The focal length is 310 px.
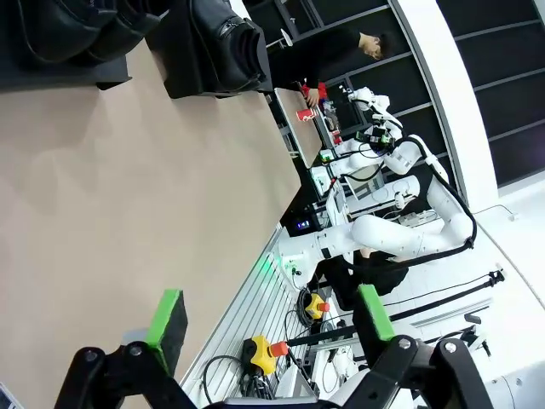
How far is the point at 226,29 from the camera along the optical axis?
49.9 cm

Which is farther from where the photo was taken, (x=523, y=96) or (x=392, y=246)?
(x=523, y=96)

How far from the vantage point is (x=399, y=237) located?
97.2 centimetres

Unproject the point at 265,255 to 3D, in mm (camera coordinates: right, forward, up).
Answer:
(-23, 1045, -156)

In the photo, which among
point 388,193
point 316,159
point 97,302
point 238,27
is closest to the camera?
point 97,302

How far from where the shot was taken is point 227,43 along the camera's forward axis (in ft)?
1.66

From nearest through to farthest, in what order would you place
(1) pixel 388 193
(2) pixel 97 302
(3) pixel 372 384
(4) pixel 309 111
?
(3) pixel 372 384, (2) pixel 97 302, (4) pixel 309 111, (1) pixel 388 193

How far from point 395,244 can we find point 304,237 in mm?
334

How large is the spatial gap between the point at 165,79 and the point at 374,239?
2.612 ft

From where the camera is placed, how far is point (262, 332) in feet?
2.82

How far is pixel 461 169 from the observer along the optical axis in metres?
4.05

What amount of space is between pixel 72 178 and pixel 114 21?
0.18m

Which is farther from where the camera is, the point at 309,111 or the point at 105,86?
the point at 309,111

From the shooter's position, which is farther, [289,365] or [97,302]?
[289,365]

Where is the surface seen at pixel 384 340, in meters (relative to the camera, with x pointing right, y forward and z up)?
(0.041, 0.100, -0.048)

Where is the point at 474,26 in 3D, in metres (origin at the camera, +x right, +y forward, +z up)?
(2.978, 3.254, 2.679)

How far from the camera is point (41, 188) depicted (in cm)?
25.7

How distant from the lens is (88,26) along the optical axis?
0.596 ft

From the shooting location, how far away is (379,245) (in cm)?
99.5

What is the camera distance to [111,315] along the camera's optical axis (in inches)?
11.58

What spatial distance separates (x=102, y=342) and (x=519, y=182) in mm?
5436

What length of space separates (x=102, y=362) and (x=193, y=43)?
0.57 metres

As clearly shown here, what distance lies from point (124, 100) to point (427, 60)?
4589 mm
